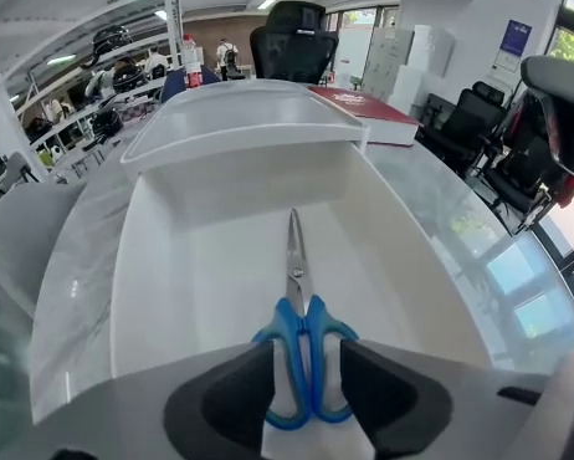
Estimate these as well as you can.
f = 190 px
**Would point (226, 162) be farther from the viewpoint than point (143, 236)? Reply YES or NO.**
YES

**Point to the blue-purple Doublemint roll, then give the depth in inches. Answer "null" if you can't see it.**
null

